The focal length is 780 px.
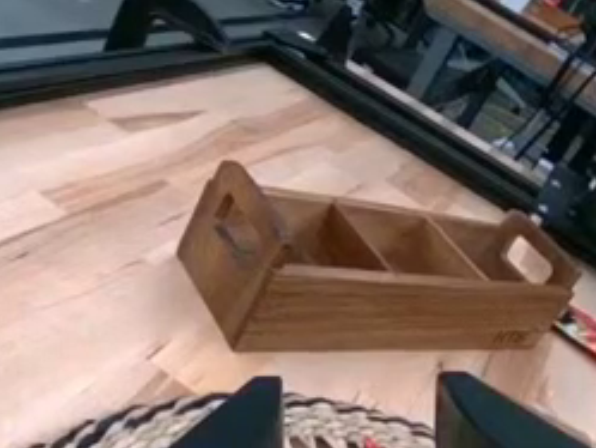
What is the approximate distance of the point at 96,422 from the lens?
0.291 m

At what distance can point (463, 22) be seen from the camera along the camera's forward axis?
187.7 cm

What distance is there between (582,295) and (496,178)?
0.526 feet

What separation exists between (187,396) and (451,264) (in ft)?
0.724

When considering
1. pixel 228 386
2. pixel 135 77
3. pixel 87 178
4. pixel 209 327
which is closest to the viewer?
pixel 228 386

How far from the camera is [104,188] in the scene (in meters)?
0.447

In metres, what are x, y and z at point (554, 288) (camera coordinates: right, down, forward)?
(0.162, 0.041, 0.491)

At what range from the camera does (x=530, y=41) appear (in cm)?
182.0

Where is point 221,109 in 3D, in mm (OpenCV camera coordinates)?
(-62, -92, 634)

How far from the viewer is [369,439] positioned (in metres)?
0.350

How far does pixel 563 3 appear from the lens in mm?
2149

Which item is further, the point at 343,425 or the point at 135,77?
the point at 135,77

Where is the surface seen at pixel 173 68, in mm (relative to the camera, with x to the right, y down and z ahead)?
(-101, -125, 639)

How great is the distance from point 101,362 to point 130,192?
15.4cm

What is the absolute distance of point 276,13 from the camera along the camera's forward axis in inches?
178.71

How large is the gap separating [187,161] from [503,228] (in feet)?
0.713

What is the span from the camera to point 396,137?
76.3 cm

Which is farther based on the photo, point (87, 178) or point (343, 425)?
point (87, 178)

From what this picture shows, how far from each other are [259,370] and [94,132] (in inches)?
8.48

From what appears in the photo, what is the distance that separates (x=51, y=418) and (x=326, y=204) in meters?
0.211

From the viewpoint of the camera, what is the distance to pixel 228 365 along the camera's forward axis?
36.0cm

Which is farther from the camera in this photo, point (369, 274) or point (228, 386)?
point (369, 274)

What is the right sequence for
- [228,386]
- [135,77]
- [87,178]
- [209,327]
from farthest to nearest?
[135,77], [87,178], [209,327], [228,386]
